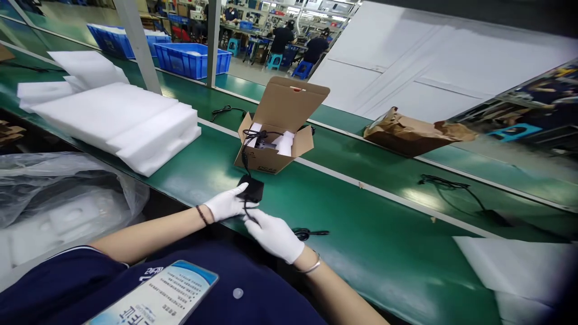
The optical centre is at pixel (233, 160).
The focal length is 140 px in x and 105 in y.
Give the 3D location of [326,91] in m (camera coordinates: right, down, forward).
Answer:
(0.224, -0.220, 0.339)

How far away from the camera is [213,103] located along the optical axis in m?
1.014

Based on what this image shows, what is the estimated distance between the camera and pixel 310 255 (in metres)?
0.244

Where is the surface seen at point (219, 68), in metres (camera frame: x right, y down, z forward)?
(-0.111, -0.936, 1.089)

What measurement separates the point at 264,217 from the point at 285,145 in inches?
10.64

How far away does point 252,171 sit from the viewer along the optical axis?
503 mm

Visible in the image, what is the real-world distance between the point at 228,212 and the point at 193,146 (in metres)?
0.417

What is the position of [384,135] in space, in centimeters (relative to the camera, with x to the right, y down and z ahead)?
(80.5, -17.0, 74.7)

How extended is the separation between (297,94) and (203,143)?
0.419 m

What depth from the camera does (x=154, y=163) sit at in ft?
1.333

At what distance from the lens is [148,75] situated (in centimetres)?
56.6

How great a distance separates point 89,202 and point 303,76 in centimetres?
498.6

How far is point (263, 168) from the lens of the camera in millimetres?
480

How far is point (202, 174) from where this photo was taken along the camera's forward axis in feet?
1.984

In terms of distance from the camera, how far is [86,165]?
0.501 meters

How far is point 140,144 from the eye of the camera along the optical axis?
343 millimetres
